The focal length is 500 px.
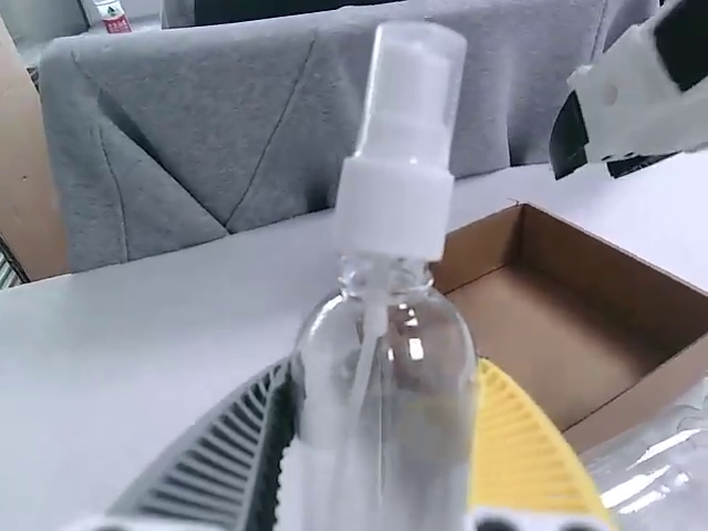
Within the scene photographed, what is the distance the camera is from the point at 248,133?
1.415ft

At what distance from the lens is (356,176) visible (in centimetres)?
8.7

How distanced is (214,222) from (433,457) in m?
0.41

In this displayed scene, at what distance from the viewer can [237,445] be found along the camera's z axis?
9.3cm

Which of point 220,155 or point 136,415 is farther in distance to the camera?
point 220,155

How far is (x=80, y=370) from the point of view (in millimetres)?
348

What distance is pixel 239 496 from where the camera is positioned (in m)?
0.08

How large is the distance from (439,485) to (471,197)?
0.41m

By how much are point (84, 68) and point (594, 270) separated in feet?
1.26

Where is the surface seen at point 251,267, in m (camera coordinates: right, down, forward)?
(-0.077, 0.006, 0.422)

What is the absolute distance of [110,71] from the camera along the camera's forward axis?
37.0 cm

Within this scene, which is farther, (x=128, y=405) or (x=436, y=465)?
(x=128, y=405)

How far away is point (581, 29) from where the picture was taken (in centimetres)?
43.7

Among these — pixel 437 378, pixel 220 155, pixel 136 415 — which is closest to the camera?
pixel 437 378

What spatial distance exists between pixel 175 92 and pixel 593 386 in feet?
1.18

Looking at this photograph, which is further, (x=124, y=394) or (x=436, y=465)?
(x=124, y=394)

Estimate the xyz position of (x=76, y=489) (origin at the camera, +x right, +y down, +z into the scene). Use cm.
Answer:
(-14.8, 12.8, 28.0)

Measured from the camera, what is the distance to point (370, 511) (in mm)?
99

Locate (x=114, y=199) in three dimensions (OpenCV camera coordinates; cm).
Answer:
(-19.4, -5.1, 42.8)

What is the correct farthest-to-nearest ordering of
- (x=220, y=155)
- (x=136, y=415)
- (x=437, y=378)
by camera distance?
(x=220, y=155), (x=136, y=415), (x=437, y=378)

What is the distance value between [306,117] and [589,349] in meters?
0.28

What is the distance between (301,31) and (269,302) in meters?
0.21

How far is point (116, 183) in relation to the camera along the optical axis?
422 millimetres
